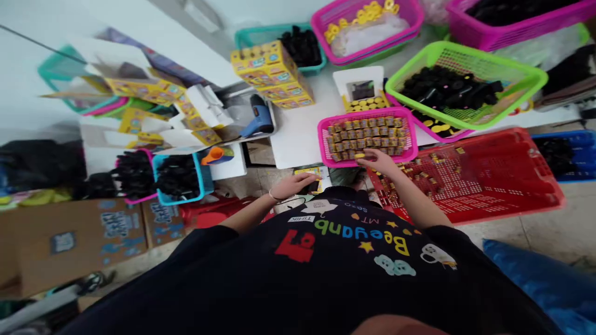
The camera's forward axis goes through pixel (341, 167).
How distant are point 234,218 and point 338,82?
0.614 meters

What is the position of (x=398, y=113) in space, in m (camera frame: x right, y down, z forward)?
(0.204, -0.257, 0.526)

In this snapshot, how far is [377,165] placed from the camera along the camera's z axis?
1.413ft

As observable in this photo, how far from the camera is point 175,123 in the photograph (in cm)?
78.0

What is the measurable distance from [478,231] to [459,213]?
1.091m

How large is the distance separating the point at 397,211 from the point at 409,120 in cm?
48.1

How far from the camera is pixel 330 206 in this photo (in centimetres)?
28.2

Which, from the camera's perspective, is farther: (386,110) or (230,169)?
(230,169)

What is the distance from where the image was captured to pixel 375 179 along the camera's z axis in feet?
2.031

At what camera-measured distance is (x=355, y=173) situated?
1246mm

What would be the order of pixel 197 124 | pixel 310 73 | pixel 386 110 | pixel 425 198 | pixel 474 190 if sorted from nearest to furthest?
pixel 425 198 → pixel 386 110 → pixel 310 73 → pixel 197 124 → pixel 474 190

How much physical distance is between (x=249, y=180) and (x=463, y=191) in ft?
6.397

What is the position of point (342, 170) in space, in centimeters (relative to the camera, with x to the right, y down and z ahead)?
(0.9, 2.9, 112.9)

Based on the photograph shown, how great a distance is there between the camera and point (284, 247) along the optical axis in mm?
180

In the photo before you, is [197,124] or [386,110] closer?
[386,110]

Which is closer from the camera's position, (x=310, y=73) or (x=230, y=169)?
(x=310, y=73)

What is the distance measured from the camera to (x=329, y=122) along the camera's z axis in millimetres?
604

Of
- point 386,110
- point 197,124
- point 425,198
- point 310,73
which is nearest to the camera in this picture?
point 425,198

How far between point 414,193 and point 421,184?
1.887 feet

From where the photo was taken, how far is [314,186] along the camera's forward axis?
0.393 m

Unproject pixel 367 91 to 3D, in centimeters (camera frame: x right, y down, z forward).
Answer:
(11.4, -43.1, 62.9)

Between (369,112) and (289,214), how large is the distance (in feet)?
1.740

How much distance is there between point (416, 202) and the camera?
35.1 centimetres
